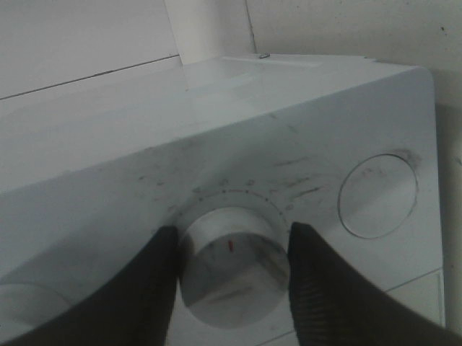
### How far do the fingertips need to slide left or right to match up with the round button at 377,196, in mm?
58 millimeters to the right

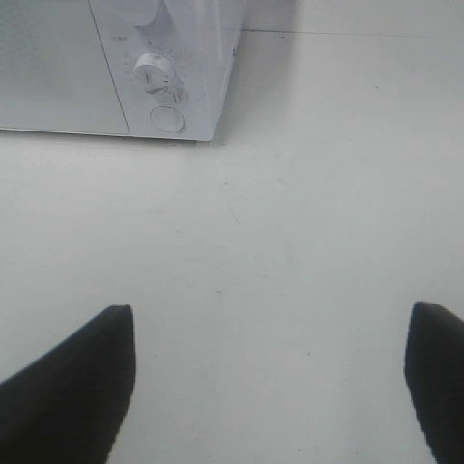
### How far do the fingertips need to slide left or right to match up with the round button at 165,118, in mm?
101 millimeters to the left

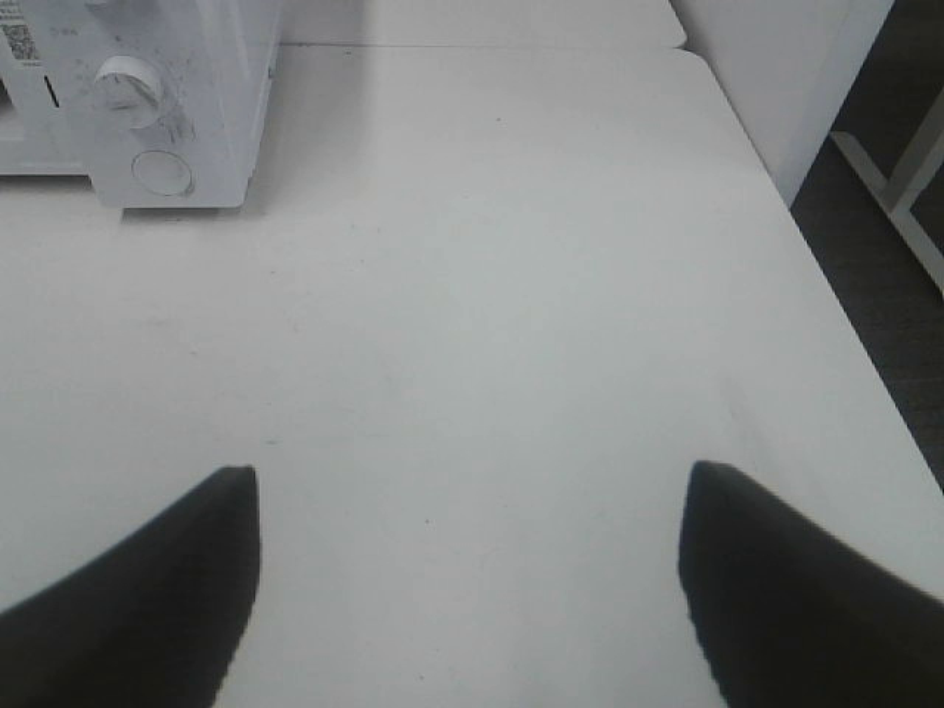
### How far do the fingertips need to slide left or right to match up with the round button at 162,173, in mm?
190 millimeters to the left

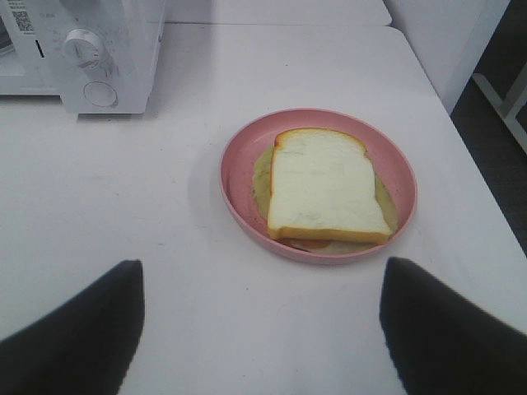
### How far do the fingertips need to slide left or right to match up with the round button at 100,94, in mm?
181 millimeters to the left

